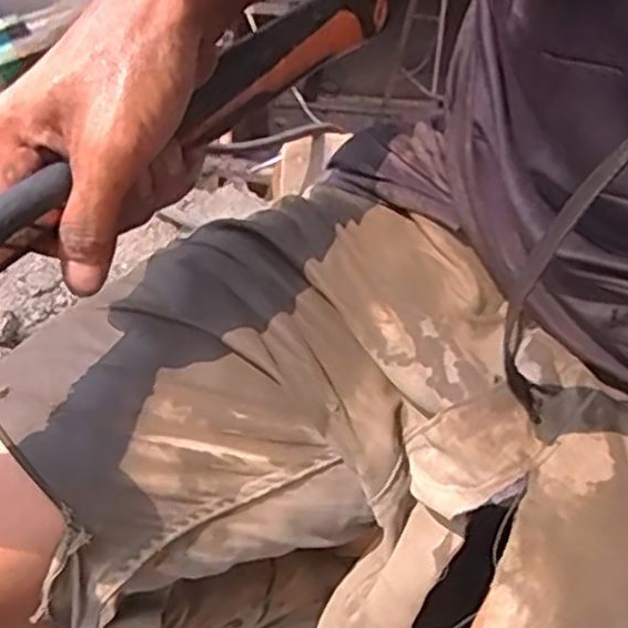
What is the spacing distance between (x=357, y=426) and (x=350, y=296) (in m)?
0.064

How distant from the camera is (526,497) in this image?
1.018 feet

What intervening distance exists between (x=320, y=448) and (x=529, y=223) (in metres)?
0.138

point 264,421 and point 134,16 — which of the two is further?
point 264,421

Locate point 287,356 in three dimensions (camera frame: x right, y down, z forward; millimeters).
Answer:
(-14, 22, 367)

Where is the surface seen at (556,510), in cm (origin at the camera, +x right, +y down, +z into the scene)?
(9.7, 8.1, 30.6)

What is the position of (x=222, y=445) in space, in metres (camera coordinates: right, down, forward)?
(-0.045, 0.065, 0.351)

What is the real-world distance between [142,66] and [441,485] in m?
0.217

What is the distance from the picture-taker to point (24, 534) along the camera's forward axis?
1.078 ft

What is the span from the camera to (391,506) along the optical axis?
1.201 ft

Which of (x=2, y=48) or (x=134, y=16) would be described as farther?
(x=2, y=48)

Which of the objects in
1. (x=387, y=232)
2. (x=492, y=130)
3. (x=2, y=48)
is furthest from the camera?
(x=2, y=48)

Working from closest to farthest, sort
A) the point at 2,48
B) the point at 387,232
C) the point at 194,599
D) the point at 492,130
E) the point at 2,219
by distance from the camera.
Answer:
the point at 2,219, the point at 492,130, the point at 387,232, the point at 194,599, the point at 2,48

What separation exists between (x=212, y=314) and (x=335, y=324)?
64mm

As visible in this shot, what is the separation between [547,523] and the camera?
305 millimetres

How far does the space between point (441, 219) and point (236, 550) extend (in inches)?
7.85

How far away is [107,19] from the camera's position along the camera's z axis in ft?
0.969

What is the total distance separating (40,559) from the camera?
1.091 feet

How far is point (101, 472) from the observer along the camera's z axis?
1.118 ft

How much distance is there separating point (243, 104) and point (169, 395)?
14.5cm

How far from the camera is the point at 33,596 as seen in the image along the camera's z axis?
339 mm

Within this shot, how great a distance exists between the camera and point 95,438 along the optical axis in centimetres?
34.3
